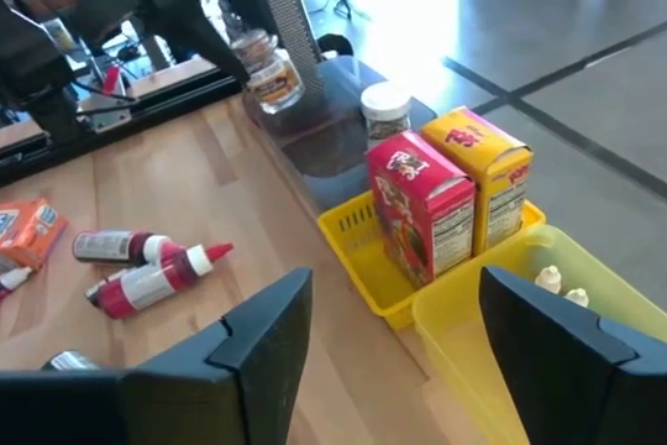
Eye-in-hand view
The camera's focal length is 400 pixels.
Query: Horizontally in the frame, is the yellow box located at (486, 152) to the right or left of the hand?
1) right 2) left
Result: 1
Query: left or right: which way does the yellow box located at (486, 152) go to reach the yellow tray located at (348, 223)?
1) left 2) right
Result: 1
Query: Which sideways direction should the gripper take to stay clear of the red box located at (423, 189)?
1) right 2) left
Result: 2
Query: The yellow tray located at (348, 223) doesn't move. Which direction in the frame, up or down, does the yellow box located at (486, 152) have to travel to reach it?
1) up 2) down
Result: 2
